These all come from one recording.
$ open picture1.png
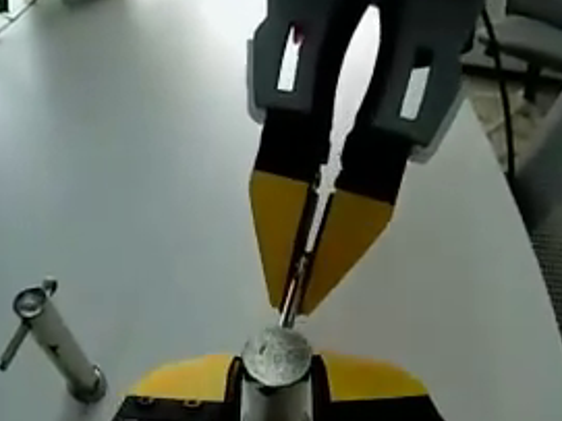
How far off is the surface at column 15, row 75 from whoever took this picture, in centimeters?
Approximately 42 cm
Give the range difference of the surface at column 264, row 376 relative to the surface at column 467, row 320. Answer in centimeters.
Approximately -8 cm
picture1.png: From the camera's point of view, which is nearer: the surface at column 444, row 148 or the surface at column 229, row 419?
The surface at column 229, row 419
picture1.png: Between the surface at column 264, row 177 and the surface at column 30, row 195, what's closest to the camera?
The surface at column 264, row 177
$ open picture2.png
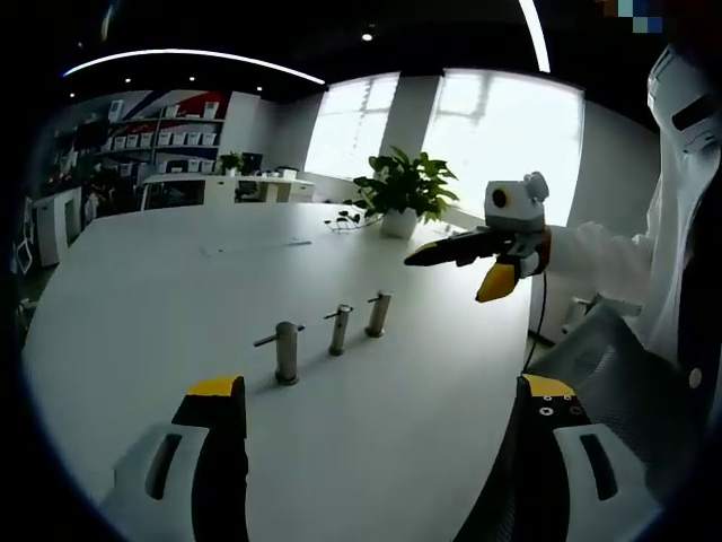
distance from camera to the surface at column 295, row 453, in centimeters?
Approximately 14 cm
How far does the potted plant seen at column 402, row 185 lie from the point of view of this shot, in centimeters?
Approximately 87 cm
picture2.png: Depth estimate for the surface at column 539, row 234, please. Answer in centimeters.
Approximately 24 cm
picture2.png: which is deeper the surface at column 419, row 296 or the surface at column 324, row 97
The surface at column 324, row 97
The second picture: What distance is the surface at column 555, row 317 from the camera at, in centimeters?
Approximately 187 cm
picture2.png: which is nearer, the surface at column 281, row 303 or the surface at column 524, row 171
The surface at column 281, row 303
